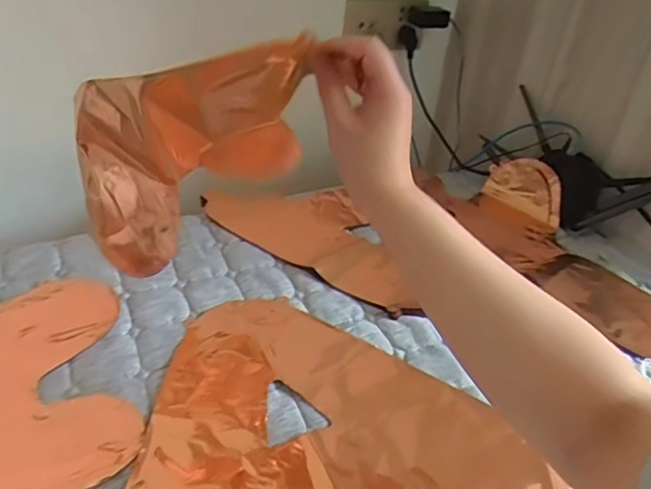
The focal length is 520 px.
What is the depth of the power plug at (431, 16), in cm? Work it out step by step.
Edges: (406, 17), (450, 17)
Actual span ≈ 8.2 cm
Span in the image = 450 − 406 = 44 px
Distance = focal length × actual span / span in the image = 520 × 8.2 / 44 = 96.9 cm
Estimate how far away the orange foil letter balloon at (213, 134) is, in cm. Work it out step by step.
Edges: (83, 187), (297, 141)
Actual span ≈ 22.8 cm
Span in the image = √((297 − 83)² + (187 − 141)²) = 219 px
Distance = focal length × actual span / span in the image = 520 × 22.8 / 219 = 54.1 cm
